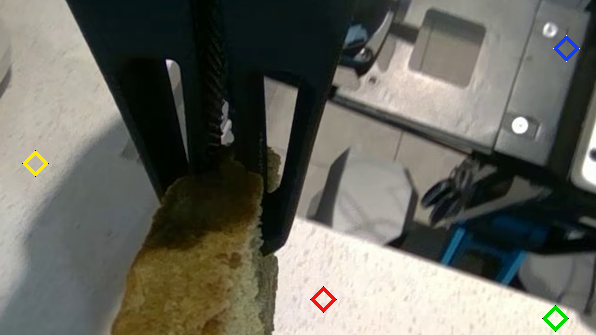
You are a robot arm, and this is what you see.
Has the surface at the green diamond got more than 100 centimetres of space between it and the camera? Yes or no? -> No.
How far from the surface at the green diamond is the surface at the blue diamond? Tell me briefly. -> About 22.4 centimetres.
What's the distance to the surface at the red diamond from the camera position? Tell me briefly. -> About 43.9 centimetres from the camera.
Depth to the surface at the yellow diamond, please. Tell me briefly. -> Approximately 46.0 centimetres.
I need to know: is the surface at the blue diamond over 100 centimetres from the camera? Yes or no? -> No.
